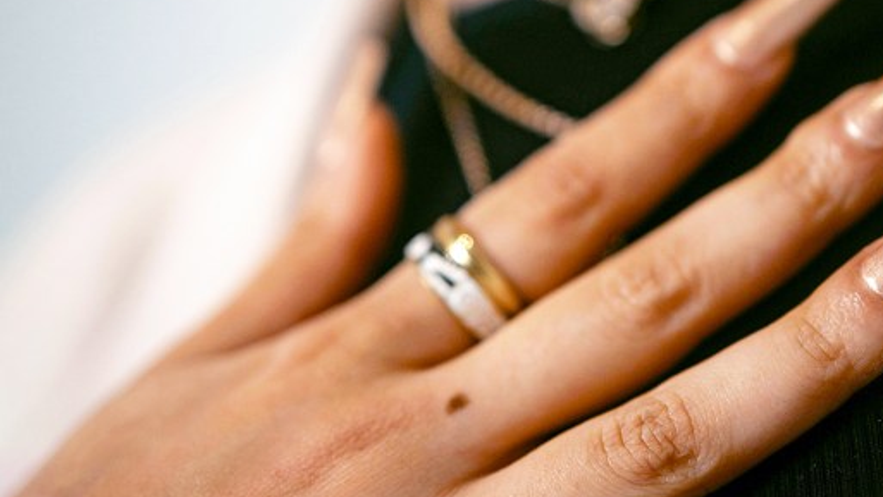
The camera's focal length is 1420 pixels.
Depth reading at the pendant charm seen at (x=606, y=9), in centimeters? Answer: 24.1 cm
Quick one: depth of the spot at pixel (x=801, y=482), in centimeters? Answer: 17.9 cm
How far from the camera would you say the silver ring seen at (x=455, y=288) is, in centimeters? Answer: 20.6 cm
